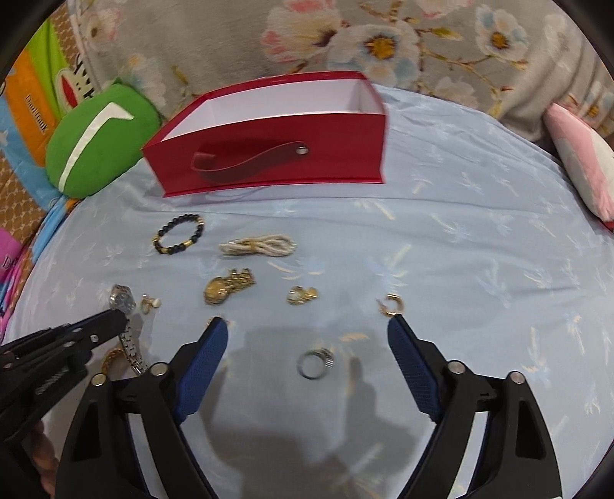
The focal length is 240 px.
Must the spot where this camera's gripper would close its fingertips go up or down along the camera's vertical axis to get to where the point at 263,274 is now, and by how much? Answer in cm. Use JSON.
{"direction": "up", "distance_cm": 2.2}

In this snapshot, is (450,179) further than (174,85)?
No

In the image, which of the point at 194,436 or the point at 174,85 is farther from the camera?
the point at 174,85

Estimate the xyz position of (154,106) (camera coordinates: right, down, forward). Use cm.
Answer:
(-41.9, -41.5, 44.9)

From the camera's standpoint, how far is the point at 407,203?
0.247 metres

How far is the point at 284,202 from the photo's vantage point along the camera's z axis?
0.261 m

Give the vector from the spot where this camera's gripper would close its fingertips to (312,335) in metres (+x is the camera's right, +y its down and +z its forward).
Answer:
(0.002, 0.019, 0.035)

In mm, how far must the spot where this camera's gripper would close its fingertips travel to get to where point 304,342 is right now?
40

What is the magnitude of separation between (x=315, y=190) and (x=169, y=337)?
0.720 feet

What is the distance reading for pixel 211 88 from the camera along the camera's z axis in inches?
17.48

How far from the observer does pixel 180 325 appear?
0.576ft

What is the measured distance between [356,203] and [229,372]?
8.04 inches

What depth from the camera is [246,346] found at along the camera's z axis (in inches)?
6.38

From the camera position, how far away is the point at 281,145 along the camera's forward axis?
0.793 ft

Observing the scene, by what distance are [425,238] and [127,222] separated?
1.318 ft

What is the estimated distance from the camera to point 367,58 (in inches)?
14.80

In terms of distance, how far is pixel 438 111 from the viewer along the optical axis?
14.74 inches

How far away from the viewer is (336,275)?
19.6cm

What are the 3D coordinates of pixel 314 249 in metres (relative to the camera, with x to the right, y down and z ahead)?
(0.006, -0.008, 0.215)

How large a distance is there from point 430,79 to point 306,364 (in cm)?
62.8

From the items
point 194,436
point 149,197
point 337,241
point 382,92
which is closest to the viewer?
point 194,436

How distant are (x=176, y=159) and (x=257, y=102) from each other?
0.807 feet

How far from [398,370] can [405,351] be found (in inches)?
2.67

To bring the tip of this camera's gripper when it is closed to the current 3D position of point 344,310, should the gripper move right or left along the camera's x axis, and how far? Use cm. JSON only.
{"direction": "right", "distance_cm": 2.6}

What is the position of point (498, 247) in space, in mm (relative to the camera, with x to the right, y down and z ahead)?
(205, -11, 197)

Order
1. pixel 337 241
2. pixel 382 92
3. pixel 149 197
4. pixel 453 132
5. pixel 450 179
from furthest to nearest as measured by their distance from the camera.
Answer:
pixel 382 92 → pixel 453 132 → pixel 149 197 → pixel 450 179 → pixel 337 241

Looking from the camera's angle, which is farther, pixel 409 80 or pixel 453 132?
pixel 409 80
